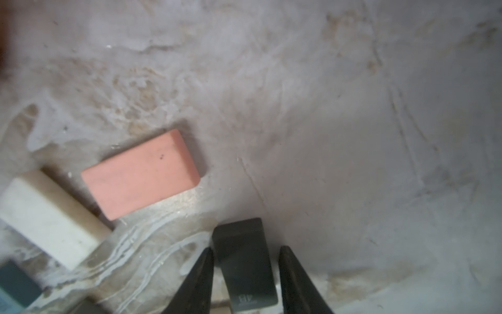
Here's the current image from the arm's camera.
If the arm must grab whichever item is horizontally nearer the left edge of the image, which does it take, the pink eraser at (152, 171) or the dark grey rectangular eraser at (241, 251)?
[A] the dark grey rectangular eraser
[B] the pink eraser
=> [B] the pink eraser
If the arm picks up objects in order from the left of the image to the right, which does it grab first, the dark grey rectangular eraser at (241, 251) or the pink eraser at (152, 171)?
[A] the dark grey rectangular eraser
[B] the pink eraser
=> [B] the pink eraser
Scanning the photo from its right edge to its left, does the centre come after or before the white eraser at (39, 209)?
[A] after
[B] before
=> [B] before
